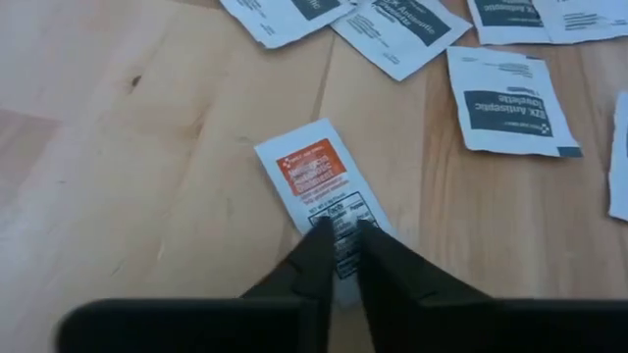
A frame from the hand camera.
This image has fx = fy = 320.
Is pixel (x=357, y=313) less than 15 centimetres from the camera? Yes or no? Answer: yes
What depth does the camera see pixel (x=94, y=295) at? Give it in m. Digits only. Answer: 0.097
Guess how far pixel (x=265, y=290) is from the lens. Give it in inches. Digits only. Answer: 2.4
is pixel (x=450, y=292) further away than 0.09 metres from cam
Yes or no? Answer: no
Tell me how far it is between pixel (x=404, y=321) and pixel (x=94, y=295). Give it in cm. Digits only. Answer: 9.3
